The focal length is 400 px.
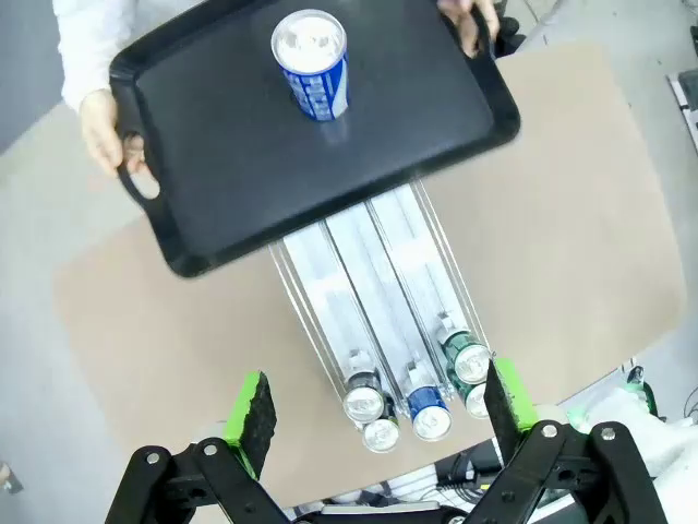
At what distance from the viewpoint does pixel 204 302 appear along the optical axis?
2.059 feet

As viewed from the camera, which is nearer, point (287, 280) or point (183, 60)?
point (183, 60)

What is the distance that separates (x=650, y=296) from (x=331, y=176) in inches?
25.31

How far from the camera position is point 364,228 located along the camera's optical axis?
23.73 inches

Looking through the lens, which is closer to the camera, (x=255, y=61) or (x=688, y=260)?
(x=255, y=61)

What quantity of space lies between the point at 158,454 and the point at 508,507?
99 millimetres

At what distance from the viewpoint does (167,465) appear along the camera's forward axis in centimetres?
9.8

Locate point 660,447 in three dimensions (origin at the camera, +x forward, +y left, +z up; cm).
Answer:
(50.1, -57.1, -33.2)

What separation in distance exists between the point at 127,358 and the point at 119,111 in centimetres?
46.4

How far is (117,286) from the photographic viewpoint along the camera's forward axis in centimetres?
63.4

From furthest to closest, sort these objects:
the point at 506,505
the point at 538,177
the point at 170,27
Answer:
the point at 538,177
the point at 170,27
the point at 506,505

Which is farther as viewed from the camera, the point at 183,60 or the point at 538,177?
the point at 538,177

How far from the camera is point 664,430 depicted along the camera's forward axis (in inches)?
20.47

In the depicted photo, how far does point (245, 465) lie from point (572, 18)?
2.03 m

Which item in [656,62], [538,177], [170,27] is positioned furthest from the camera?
[656,62]

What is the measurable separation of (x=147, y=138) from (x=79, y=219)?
5.043 ft

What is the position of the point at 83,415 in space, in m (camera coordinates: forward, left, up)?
(1.606, 1.359, -0.770)

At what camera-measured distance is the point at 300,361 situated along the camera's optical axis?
2.061ft

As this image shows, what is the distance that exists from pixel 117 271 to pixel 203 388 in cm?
26.2

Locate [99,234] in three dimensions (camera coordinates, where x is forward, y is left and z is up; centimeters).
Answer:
(153.9, 112.1, 14.1)

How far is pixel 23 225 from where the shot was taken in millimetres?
1552

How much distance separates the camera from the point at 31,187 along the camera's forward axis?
1.54 meters

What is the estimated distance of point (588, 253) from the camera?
596 millimetres
